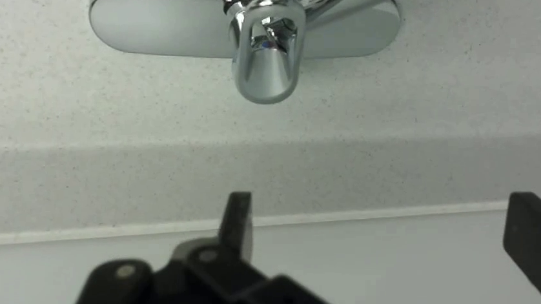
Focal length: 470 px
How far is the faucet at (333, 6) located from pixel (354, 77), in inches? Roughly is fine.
6 in
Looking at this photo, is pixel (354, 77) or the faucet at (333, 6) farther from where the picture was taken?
pixel (354, 77)
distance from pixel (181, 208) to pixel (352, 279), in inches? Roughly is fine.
6 in
